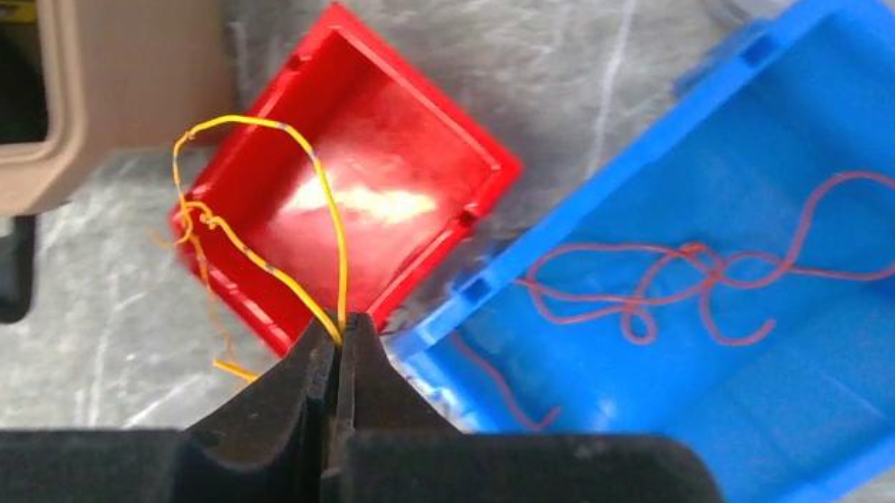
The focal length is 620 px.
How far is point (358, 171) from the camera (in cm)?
37.5
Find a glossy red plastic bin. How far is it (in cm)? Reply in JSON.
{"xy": [419, 168], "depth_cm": 36.5}
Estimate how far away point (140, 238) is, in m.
0.422
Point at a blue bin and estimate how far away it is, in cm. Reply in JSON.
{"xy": [801, 409], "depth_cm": 26.9}
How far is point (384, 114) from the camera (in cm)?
36.7
